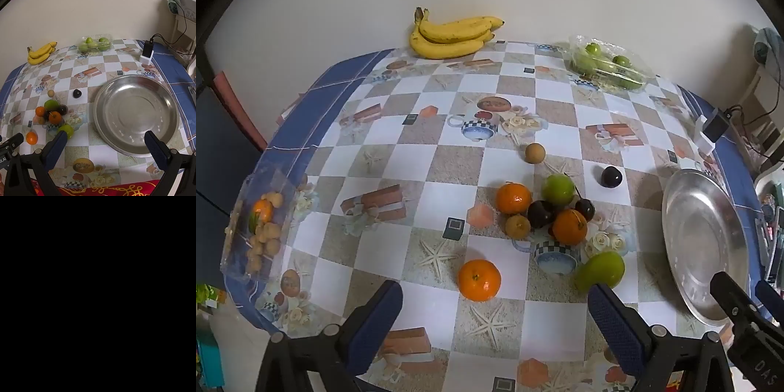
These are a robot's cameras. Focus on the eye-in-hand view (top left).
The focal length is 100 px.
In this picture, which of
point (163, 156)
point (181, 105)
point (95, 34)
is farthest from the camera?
point (95, 34)

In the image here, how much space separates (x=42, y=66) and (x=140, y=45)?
583 millimetres

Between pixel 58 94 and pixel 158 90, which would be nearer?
pixel 158 90

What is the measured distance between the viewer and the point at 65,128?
0.694ft

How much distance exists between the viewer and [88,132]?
0.234m

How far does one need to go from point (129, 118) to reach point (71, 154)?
180 millimetres

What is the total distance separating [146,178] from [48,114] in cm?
31.8

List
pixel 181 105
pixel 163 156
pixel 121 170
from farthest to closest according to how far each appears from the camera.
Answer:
pixel 181 105 → pixel 121 170 → pixel 163 156

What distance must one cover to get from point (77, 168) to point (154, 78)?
38.0cm

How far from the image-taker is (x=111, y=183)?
0.143 meters

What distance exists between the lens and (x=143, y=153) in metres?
0.160

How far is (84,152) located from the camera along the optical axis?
0.203 m

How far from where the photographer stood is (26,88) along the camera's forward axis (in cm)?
37.5

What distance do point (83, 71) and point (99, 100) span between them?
17.5 centimetres

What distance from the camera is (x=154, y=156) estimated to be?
0.221 ft

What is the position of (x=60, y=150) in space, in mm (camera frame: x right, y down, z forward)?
(-42, 56, 86)

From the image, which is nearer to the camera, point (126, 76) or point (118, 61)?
point (126, 76)

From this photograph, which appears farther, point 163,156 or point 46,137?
point 46,137

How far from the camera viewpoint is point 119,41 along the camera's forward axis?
1.617 feet

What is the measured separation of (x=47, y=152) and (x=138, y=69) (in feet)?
1.234

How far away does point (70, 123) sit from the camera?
25.4 cm

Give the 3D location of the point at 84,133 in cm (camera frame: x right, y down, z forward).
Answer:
(-3.7, 9.3, 23.2)

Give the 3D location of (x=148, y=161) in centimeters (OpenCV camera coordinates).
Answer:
(11.7, 15.0, 16.2)
